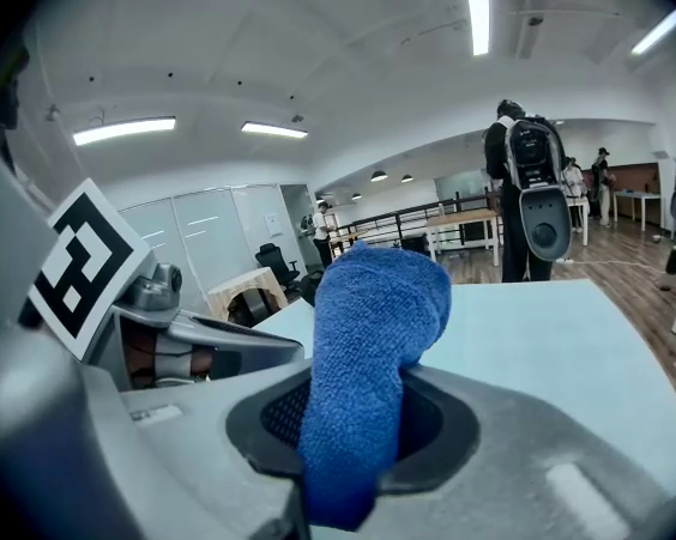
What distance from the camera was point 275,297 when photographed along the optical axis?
2544 mm

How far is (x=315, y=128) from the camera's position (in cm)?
339.2

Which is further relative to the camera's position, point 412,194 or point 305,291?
point 412,194

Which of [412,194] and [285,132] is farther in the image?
[412,194]

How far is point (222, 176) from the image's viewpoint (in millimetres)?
2771

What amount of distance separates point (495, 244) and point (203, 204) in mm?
4411

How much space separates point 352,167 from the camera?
3.623 metres

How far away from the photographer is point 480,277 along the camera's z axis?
5.811ft

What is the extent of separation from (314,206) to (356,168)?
1.376 meters

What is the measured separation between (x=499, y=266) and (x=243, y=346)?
2.750 metres

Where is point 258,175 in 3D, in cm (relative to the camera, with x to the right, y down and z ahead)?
(-163.6, -188.8, 327.6)

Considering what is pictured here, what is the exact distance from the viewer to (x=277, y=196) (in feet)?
11.774

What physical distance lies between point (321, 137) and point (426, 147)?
239.6cm

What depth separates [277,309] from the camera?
269.9 cm

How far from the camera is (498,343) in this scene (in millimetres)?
272

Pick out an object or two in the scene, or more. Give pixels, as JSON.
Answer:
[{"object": "cloth", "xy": [366, 344]}]

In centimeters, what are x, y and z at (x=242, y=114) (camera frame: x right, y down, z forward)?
(-168.8, -261.5, 233.5)

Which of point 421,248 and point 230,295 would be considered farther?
point 421,248
